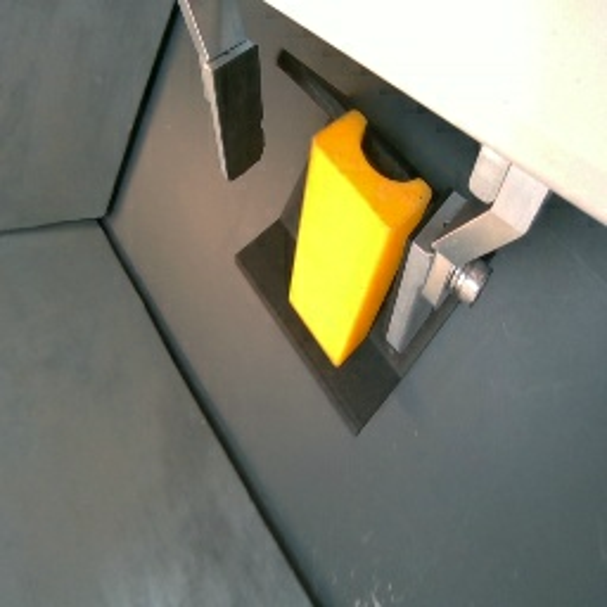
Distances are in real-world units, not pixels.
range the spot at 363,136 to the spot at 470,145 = 70 millimetres
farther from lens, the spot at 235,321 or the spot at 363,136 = the spot at 235,321
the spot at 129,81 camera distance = 326 millimetres
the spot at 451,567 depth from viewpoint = 231 millimetres
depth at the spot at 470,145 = 205 millimetres
